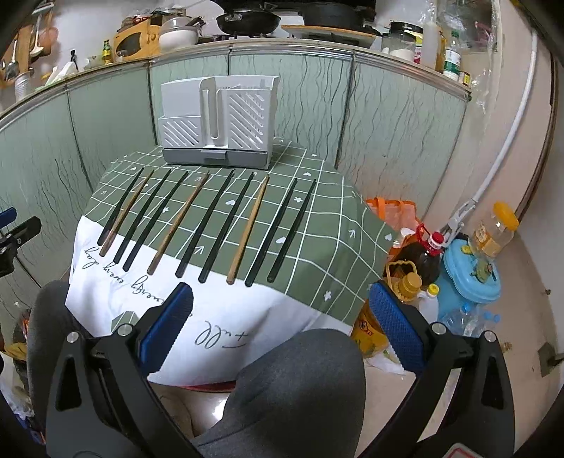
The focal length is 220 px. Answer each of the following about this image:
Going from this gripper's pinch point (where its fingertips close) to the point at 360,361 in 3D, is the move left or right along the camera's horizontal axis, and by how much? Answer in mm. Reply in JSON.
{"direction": "right", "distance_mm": 91}

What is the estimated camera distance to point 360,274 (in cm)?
31.6

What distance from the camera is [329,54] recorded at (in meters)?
0.535

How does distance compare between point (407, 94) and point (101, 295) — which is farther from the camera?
point (407, 94)

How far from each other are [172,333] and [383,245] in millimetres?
367

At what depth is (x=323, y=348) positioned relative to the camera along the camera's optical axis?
8.19 inches

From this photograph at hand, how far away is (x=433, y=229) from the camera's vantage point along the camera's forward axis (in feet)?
2.305

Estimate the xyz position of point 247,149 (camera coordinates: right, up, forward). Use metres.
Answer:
(-0.063, 0.148, 0.401)

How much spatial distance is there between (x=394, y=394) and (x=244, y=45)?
1155mm

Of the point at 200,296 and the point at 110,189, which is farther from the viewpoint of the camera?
the point at 110,189

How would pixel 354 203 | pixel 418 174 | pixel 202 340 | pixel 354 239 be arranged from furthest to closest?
pixel 418 174 → pixel 354 203 → pixel 354 239 → pixel 202 340

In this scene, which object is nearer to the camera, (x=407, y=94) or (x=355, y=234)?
(x=355, y=234)

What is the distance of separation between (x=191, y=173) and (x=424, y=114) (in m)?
0.738

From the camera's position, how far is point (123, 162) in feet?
1.417

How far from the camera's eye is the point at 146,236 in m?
0.267

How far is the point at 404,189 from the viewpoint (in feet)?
2.447

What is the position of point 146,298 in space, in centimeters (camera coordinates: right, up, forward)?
(-14.5, -8.0, 19.5)

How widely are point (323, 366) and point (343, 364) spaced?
0.023m

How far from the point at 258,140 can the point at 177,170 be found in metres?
0.181

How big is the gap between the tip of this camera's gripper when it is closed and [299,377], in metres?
0.128

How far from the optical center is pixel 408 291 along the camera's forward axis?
384 millimetres

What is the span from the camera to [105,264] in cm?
22.1

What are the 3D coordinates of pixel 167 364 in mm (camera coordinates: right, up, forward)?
(-115, -142, 165)

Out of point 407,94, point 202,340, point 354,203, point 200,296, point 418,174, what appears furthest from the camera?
point 418,174

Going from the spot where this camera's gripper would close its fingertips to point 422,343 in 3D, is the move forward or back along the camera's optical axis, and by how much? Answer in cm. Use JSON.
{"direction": "back", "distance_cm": 7.3}

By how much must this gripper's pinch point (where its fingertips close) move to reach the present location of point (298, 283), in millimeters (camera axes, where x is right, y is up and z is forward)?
(20, -31, 116)

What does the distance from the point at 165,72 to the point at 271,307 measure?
1035 mm
